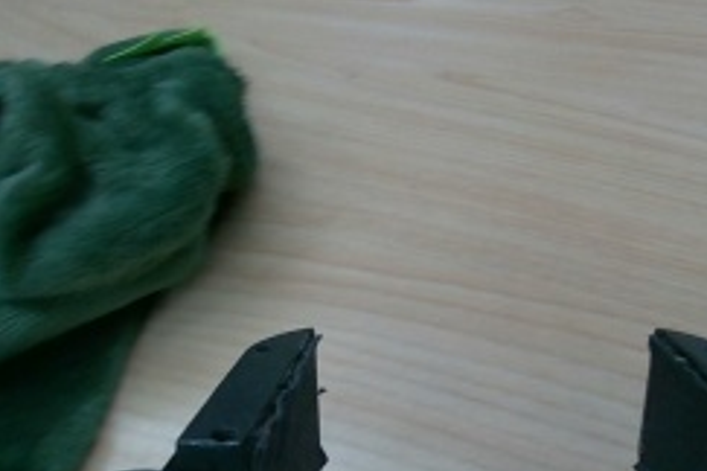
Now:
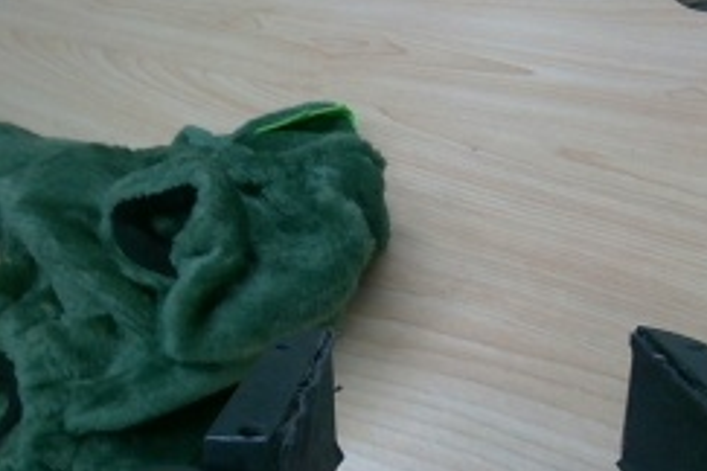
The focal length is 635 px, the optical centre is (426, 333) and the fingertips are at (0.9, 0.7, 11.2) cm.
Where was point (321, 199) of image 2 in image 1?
[163, 111]
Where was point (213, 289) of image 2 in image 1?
[34, 211]
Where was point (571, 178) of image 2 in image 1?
[453, 100]
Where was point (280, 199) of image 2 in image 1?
[122, 119]
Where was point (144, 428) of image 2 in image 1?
out of view
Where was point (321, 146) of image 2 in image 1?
[167, 61]
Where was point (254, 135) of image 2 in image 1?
[101, 62]
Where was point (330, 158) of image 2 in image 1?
[176, 72]
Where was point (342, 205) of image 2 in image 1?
[187, 116]
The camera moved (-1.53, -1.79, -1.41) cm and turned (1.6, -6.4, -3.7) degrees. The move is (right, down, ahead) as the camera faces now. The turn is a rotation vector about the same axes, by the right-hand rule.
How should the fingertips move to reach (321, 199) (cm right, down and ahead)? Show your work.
In image 1: (163, 111)
Lens distortion: small
Without the rotation = (163, 111) rotated by (-1.6, 6.4, 3.7) degrees = (258, 125)
Parallax in y = 125 - 199 = -74 px
Pixels from centre = 125 - 333 = -208 px
Depth = (focal length * move down - pixels from centre * move ahead) / parallax = (635 * (-1.79) - (-208) * (-1.41)) / (-74) = (-1136.65 - 293.28) / (-74) = -1429.93 / (-74) = 19.3 cm
Right of the camera = (x - centre x) * depth / focal length = (321 - 426) * 19.3 / 635 = -3.2 cm
Down from the camera = (y - centre y) * depth / focal length = (199 - 333) * 19.3 / 635 = -4.1 cm
From the fingertips = (right, down, depth) - fingertips = (-3.2, -4.1, 19.3) - (0.9, 0.7, 11.2) = (-4.1, -4.8, 8.1) cm
Between the fingers? no
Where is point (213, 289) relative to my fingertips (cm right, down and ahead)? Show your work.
In image 1: (34, 211)
Lens distortion: small
Without the rotation = (34, 211) rotated by (-1.6, 6.4, 3.7) degrees = (135, 215)
Parallax in x = 135 - 213 = -78 px
Pixels from centre = 135 - 426 = -291 px
Depth = (focal length * move right - pixels from centre * move ahead) / parallax = (635 * (-1.53) - (-291) * (-1.41)) / (-78) = (-971.55 - 410.31) / (-78) = -1381.86 / (-78) = 17.7 cm
Right of the camera = (x - centre x) * depth / focal length = (213 - 426) * 17.7 / 635 = -5.9 cm
Down from the camera = (y - centre y) * depth / focal length = (289 - 333) * 17.7 / 635 = -1.2 cm
From the fingertips = (right, down, depth) - fingertips = (-5.9, -1.2, 17.7) - (0.9, 0.7, 11.2) = (-6.8, -1.9, 6.5) cm
Between the fingers? no
